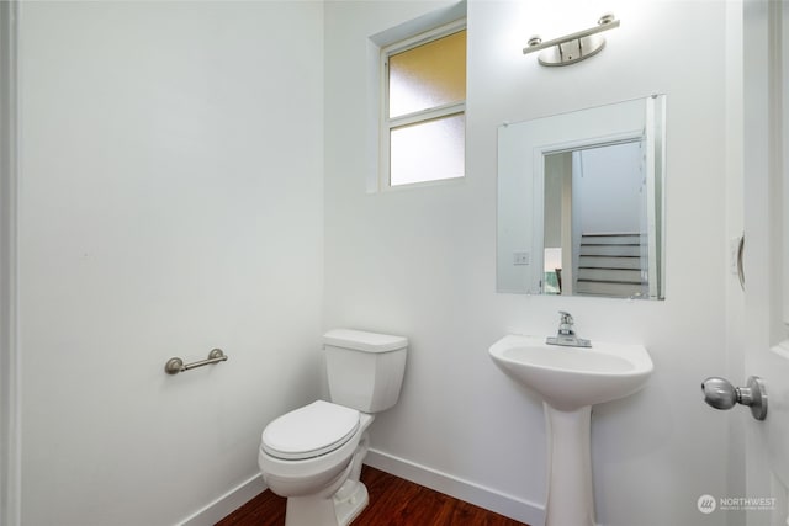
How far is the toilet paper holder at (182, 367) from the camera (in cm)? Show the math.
Endpoints: (164, 368), (224, 353)
Real size ≈ 24.6 cm
Apparent size = sqrt((224 - 164)^2 + (368 - 353)^2) = 62 px
Focal length ≈ 330 px
Distance from the camera = focal length * real size / apparent size = 330 * 24.6 / 62 = 130.9 cm
